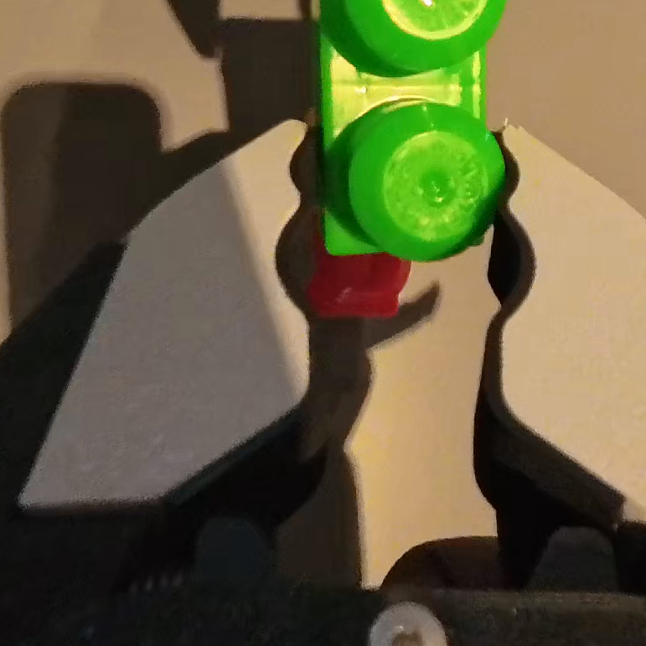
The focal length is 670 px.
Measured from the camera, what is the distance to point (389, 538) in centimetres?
25.2

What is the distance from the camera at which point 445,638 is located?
5.7cm

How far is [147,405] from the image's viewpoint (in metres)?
0.08

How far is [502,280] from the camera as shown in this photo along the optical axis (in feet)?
0.34

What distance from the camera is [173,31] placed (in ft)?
0.74

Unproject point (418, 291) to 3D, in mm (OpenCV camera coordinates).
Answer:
(37, -14, 249)

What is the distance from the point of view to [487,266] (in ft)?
0.83

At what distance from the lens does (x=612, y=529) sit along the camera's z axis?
0.07 metres

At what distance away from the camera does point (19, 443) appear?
7.6 centimetres

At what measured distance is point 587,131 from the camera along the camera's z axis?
0.857 ft
